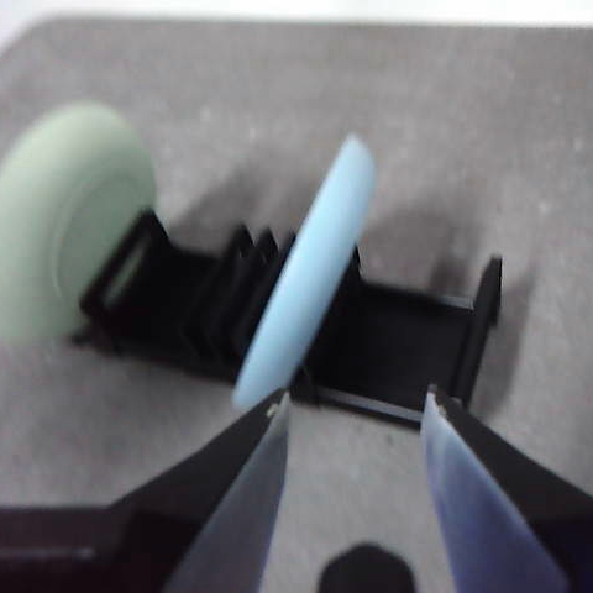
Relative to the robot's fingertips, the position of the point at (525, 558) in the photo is lower.
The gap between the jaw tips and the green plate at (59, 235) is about 13.2 in.
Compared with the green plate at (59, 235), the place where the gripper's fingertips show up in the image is lower.
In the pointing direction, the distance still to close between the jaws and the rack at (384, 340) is 11.5 in.
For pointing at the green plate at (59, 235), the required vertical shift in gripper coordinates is down.
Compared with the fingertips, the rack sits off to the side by 0.9 in right.
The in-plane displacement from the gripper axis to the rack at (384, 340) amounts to 0.9 in right and 4.9 in down.
